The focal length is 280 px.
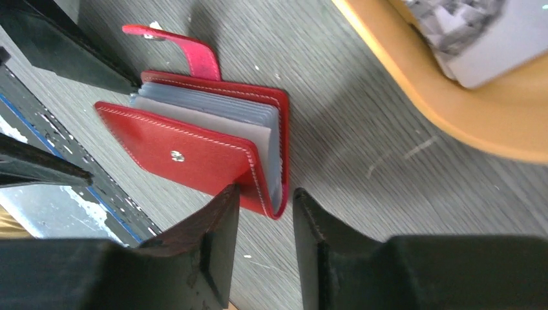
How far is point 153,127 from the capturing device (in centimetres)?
14.1

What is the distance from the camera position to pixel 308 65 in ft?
0.418

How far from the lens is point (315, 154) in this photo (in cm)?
15.1

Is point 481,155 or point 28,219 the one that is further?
point 28,219

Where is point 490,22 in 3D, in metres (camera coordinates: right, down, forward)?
(0.064, -0.039, 0.080)

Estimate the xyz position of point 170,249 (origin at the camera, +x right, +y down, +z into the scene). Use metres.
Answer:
(-0.024, 0.022, 0.067)

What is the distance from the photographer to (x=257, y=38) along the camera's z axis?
133mm

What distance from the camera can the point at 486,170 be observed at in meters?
0.114

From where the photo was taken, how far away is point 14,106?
0.316m

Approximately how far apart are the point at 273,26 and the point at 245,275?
21.7cm

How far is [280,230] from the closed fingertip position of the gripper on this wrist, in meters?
0.062

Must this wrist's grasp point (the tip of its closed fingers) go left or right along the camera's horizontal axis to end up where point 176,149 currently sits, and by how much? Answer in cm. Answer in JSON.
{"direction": "left", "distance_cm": 4.7}

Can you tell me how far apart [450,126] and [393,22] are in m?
0.037

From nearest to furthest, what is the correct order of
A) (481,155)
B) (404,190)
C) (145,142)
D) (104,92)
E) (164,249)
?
(164,249) → (481,155) → (404,190) → (145,142) → (104,92)

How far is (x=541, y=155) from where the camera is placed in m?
0.066

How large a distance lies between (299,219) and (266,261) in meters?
0.129

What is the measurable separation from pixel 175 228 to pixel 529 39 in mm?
119

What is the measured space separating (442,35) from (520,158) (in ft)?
0.142

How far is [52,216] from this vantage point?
48.0 centimetres

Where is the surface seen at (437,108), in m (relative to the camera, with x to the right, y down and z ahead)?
(0.044, -0.013, 0.074)

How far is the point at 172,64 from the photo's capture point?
0.168 metres

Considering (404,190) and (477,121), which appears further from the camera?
(404,190)

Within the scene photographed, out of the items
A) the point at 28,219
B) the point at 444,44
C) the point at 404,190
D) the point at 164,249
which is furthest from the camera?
the point at 28,219

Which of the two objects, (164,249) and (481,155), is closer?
(164,249)

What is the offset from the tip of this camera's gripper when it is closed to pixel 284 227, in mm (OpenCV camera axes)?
(12, 30, 47)

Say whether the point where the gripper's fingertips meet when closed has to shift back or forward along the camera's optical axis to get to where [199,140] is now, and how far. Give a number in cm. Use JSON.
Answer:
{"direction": "back", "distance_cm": 1.9}

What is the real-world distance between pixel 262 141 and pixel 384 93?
0.190 feet
